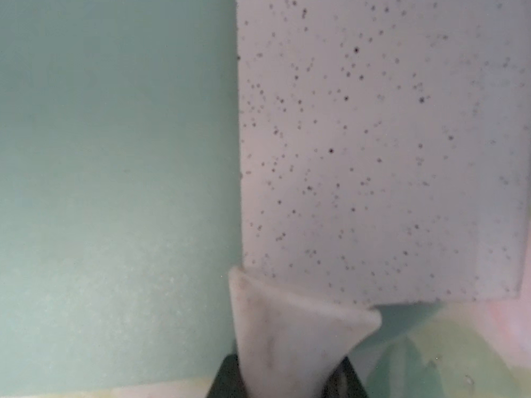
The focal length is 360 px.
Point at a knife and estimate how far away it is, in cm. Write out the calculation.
Position in the image: (384, 64)
Opposite edges: (240, 150), (530, 152)
Size in pixels = sqrt((530 - 240)^2 + (152 - 150)^2) = 290 px
Physical size ≈ 6.8 cm
Depth = focal length * physical size / size in pixels = 360 * 6.8 / 290 = 8.4 cm
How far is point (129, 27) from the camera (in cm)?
9.0
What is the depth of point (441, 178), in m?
0.084
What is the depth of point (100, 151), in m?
0.094
